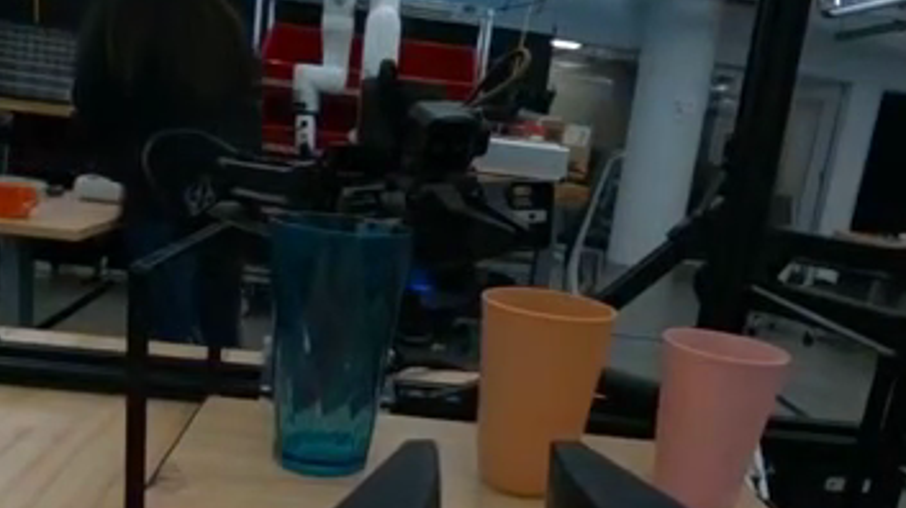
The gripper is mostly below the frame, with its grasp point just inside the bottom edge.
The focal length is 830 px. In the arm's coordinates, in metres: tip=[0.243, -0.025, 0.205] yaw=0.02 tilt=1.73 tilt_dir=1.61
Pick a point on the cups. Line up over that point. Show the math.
Cups: at (542, 388)
Going straight down, the gripper lands: below the image
Error right in the image ≈ 0.067 m
Error up in the image ≈ 0.382 m
Image right, in the arm's axes = (cos(yaw), sin(yaw)) = (cos(0.02), sin(0.02)) = (1.000, 0.020)
Image up, in the arm's axes = (-sin(yaw), cos(yaw)) = (-0.020, 1.000)
Move = error right × image right + error up × image up = 0.067 × (1.000, 0.020) + 0.382 × (-0.020, 1.000) = (0.059, 0.383) m
Target = tip + move = (0.243, -0.025) + (0.059, 0.383) = (0.302, 0.358) m
Distance to move = √(0.059² + 0.383²) = 0.388 m
Lined up before moving (within 0.02 m)? 0.388 ≥ 0.02, so no
